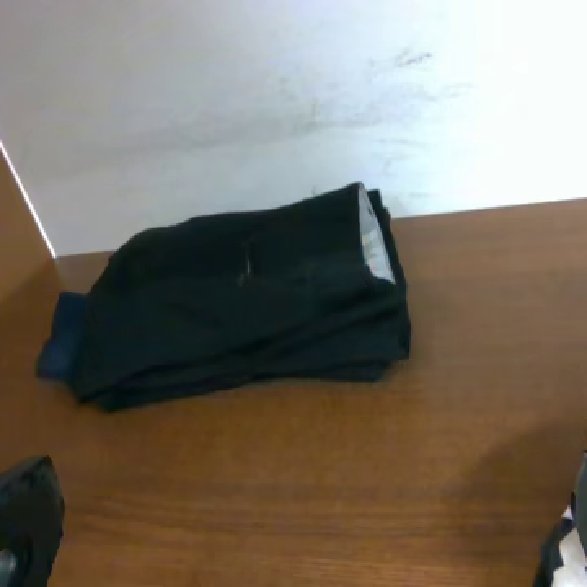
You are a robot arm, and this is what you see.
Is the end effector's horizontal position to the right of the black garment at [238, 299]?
yep
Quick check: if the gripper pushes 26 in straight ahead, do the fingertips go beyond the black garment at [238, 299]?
yep
